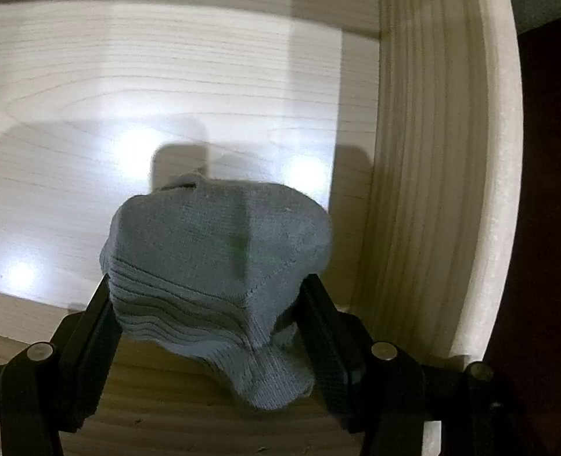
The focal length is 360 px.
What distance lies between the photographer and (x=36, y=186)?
0.113 metres

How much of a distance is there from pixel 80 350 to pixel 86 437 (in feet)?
0.174

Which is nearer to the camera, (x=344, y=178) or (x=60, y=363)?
(x=60, y=363)

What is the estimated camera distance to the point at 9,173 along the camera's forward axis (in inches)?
4.29

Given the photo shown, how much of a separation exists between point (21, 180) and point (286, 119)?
0.105 m

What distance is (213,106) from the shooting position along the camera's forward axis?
0.123m

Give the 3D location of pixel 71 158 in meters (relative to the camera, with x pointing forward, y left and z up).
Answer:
(0.114, 0.076, 0.025)

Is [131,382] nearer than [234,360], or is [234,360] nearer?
[234,360]

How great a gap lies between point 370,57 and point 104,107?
107mm

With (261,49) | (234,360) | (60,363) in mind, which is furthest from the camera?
(261,49)

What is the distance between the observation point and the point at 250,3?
0.391ft

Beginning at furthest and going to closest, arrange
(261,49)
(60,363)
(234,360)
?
(261,49) → (234,360) → (60,363)

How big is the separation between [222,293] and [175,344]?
20 millimetres

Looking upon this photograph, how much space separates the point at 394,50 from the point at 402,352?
0.109 meters

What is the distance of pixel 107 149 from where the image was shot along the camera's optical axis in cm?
11.7

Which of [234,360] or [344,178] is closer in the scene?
[234,360]

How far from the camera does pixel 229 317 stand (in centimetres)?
9.2

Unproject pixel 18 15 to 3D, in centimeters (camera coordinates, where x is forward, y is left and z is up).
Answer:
(9.8, 10.4, 8.7)

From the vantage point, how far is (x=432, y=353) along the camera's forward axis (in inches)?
3.73

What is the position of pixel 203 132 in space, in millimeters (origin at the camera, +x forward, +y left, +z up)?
(123, 27, 34)

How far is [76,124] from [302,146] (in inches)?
3.36

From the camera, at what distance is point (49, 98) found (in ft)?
0.356

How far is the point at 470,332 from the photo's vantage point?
8.4 centimetres
